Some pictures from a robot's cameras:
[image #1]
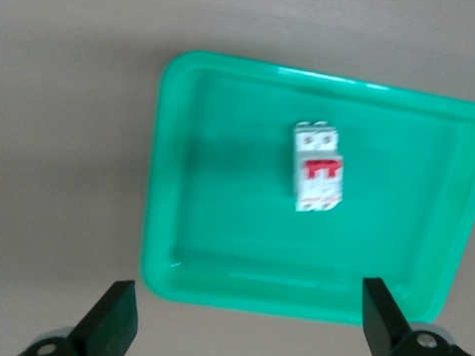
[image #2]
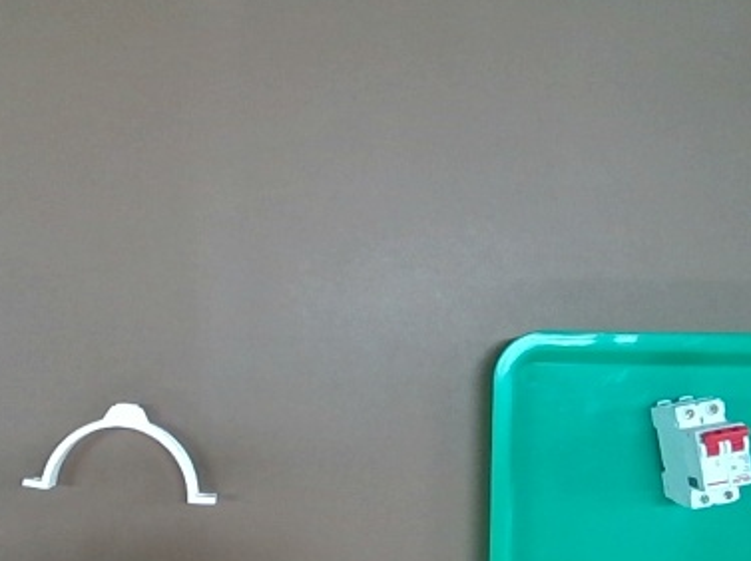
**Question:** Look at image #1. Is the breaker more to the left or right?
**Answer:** Right

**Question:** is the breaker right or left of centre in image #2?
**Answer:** Right

